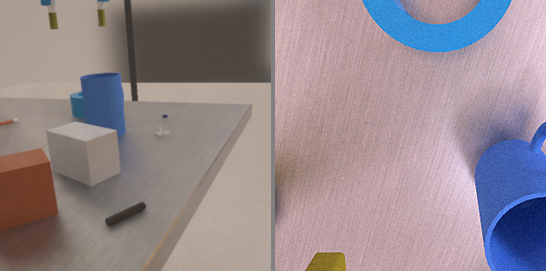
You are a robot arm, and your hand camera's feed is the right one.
- Please report the distance between the lens and pixel (x=351, y=264). [centimetres] Number only.
= 35
- Please report the distance between the lens and pixel (x=521, y=172). [centimetres] Number only.
= 22
- Please report the distance between the lens and the mug located at (x=537, y=227). [centimetres] Number only.
= 27
- Please report the distance between the lens and pixel (x=386, y=74). [centimetres] Number only.
= 29
- Please report the distance between the lens and pixel (x=463, y=253). [centimetres] Number only.
= 33
- Please report the distance between the lens and pixel (x=506, y=260). [centimetres] Number only.
= 23
- What's the length of the vector from pixel (x=386, y=74) to the mug located at (x=537, y=227), in centimetres? Number only.
= 19
